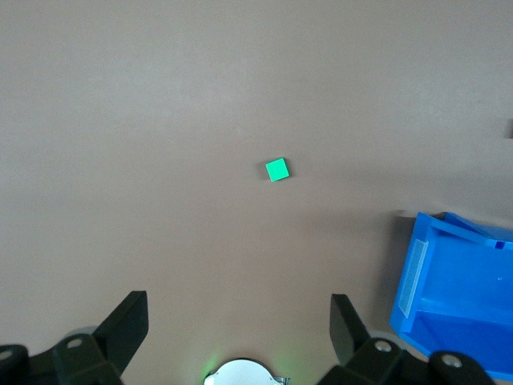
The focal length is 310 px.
Which way is the green cube seen at [276, 168] from the gripper, left or right?
Right
In the wrist-mounted camera's frame, is an up or a down shift needed to point at the green cube seen at [276, 168]?
Up
For this image, determine the depth of the green cube seen at [276, 168]. Give it in centimetres.
~59.4 cm
